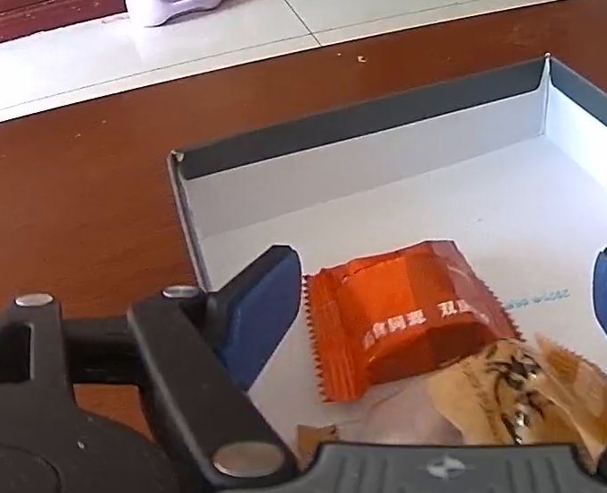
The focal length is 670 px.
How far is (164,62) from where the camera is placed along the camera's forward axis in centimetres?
145.0

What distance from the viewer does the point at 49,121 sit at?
1.200 feet

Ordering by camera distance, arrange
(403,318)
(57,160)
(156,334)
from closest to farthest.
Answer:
1. (156,334)
2. (403,318)
3. (57,160)

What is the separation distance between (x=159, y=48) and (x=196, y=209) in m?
1.34

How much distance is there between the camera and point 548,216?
0.832 ft

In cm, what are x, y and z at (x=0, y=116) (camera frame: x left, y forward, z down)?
(67.7, 135.1, -24.5)

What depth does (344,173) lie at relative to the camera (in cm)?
27.3

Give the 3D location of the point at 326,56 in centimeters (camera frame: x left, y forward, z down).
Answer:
(-1.3, 38.9, -11.3)

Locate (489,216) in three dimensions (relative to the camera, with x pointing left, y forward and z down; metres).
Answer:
(-0.073, 0.258, -0.011)

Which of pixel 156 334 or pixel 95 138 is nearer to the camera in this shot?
pixel 156 334

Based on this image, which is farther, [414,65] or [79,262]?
[414,65]

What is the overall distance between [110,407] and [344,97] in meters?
0.21

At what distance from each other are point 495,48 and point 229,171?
0.20 m

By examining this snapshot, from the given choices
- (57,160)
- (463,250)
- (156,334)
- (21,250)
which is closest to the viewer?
(156,334)

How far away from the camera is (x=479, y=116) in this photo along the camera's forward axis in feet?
0.91

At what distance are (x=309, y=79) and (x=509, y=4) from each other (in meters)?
1.32

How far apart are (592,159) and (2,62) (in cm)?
163.4

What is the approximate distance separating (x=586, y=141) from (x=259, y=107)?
0.564ft

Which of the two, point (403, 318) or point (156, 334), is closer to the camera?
point (156, 334)

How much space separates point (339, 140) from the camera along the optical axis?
267 mm

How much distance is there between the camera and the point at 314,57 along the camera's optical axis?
39.1cm

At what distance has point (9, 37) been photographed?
1.66 metres

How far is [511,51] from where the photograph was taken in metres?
0.37
